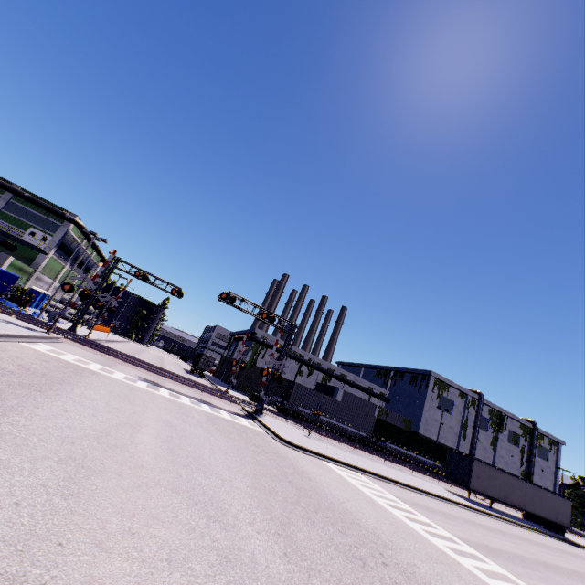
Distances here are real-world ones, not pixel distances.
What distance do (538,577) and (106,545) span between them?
16.2 m

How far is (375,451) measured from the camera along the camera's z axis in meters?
37.2

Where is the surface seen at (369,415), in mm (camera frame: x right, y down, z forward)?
(9919, 15788, 37562)

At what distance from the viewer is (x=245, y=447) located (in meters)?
12.7

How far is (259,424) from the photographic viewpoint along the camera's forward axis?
2092cm

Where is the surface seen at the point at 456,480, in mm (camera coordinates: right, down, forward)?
(15671, 17941, 27938)

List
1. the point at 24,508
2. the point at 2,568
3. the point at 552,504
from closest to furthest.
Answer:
the point at 2,568, the point at 24,508, the point at 552,504

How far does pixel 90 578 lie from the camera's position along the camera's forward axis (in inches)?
131

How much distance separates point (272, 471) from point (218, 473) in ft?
10.5

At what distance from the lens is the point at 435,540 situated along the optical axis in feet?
34.6

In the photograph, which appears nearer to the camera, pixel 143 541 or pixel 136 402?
pixel 143 541

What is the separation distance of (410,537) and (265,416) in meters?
18.1

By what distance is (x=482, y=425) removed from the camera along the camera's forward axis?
56500mm

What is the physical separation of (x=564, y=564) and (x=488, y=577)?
13426 mm

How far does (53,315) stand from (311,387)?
42005mm

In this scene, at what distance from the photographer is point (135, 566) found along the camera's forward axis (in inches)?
149

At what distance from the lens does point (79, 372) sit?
13820 mm

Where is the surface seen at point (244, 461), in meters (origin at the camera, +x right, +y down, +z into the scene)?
(-1.73, 6.09, 10.55)

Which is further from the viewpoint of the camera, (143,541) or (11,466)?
(11,466)

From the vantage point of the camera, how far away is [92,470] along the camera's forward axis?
18.6ft

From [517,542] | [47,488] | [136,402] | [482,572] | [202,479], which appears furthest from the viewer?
[517,542]

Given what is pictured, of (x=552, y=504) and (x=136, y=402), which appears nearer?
(x=136, y=402)

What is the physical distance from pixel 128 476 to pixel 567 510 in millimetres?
45342
